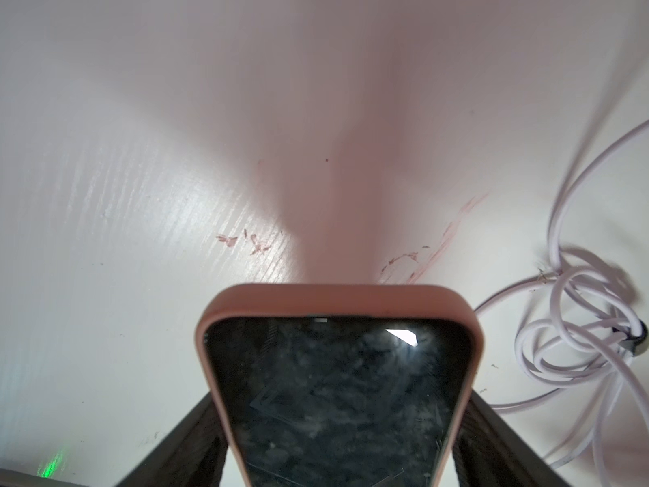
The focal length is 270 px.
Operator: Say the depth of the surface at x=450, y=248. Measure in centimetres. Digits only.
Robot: 13.9
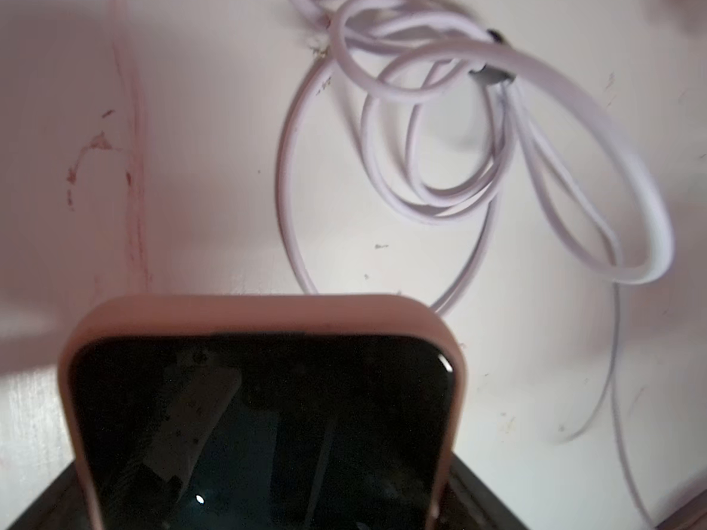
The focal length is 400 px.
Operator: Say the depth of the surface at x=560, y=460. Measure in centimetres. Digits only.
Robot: 32.1
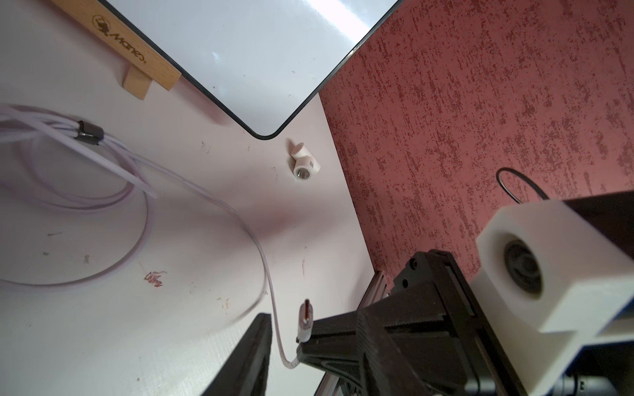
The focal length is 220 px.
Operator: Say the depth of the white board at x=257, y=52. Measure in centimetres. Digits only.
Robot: 23.9
